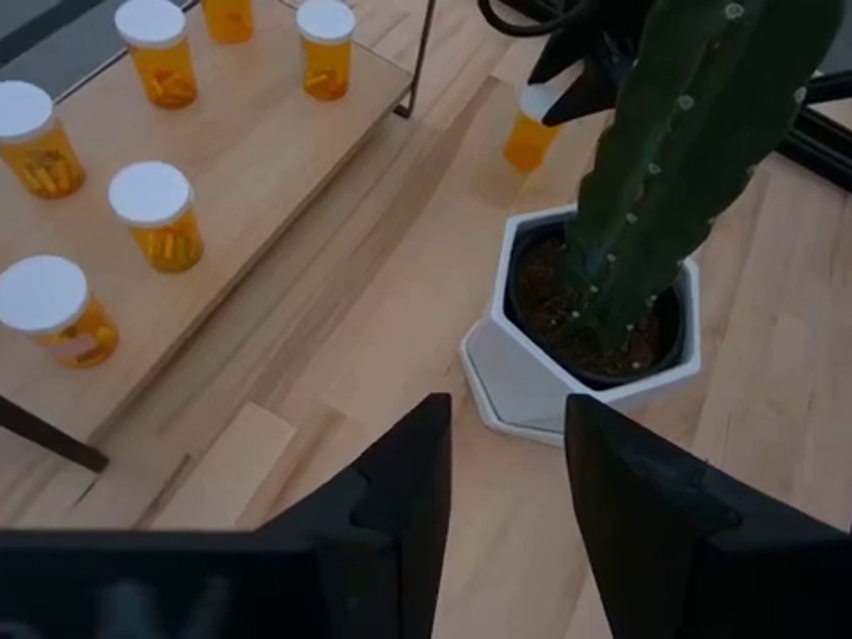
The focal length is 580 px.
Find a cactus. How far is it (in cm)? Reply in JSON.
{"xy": [710, 98], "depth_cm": 20.4}
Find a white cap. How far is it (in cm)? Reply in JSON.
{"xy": [39, 293], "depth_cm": 30.3}
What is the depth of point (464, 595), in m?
0.39
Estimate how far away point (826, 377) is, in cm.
53.9
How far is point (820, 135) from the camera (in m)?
0.68
